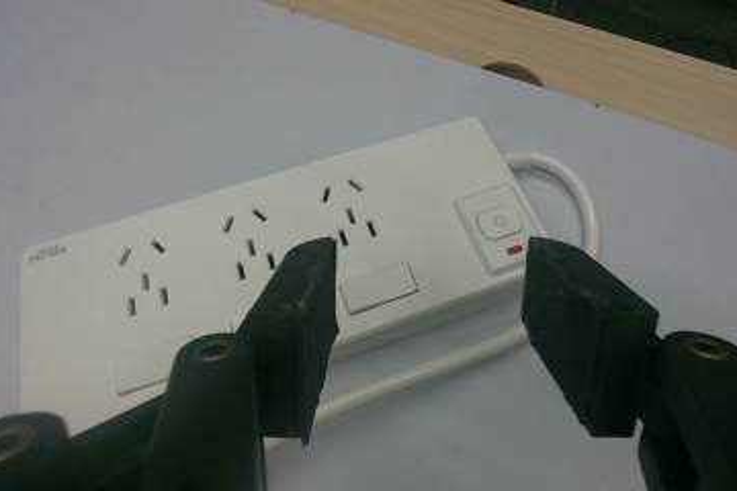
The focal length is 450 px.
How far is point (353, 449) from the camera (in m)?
0.173
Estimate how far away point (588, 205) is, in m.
0.223
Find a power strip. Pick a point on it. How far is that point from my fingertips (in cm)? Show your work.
Where the fingertips would meet: at (425, 279), depth ~ 11.2 cm
Power strip: at (142, 283), depth ~ 18.2 cm
Forward = object depth - fingertip depth = 18.2 - 11.2 = 7.0 cm
Right of the fingertips ~ -11.1 cm
Down from the fingertips ~ 0.7 cm
Straight-line distance = sqrt(forward**2 + right**2 + down**2) = sqrt(7.0**2 + (-11.1)**2 + 0.7**2) = 13.1 cm
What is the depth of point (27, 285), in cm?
18.1
